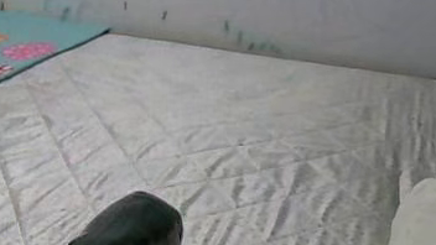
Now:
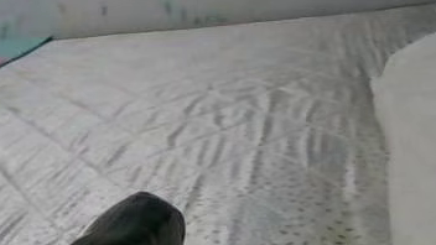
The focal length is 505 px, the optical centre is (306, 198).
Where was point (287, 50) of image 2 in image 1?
[330, 110]
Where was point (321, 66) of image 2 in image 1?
[356, 143]
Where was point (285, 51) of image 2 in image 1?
[327, 111]
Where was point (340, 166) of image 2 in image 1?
out of view
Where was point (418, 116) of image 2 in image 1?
out of view
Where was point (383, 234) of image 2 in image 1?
out of view
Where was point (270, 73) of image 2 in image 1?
[304, 140]
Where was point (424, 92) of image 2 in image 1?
out of view
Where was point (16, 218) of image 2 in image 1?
out of view
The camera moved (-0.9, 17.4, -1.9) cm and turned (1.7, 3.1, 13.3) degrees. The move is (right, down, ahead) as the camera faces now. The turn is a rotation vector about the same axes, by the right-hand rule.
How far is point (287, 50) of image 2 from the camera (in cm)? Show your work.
Same point in image 1: (330, 110)
Lens distortion: small
With the camera's turn undone = (330, 110) rotated by (-1.7, -3.1, -13.3) degrees = (284, 125)
Parallax in y = 125 − 50 = 75 px
Pixels from centre = 125 − 198 = -73 px
Depth = (focal length × move down − pixels from centre × move ahead) / parallax = (505 × 17.4 − (-73) × (-1.9)) / 75 = (8787 − 138.7) / 75 = 8648.3 / 75 = 115.3 cm
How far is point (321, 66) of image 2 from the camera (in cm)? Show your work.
Same point in image 1: (356, 143)
Lens distortion: small
With the camera's turn undone = (356, 143) rotated by (-1.7, -3.1, -13.3) degrees = (317, 151)
Parallax in y = 151 − 66 = 85 px
Pixels from centre = 151 − 198 = -47 px
Depth = (focal length × move down − pixels from centre × move ahead) / parallax = (505 × 17.4 − (-47) × (-1.9)) / 85 = (8787 − 89.3) / 85 = 8697.7 / 85 = 102.3 cm
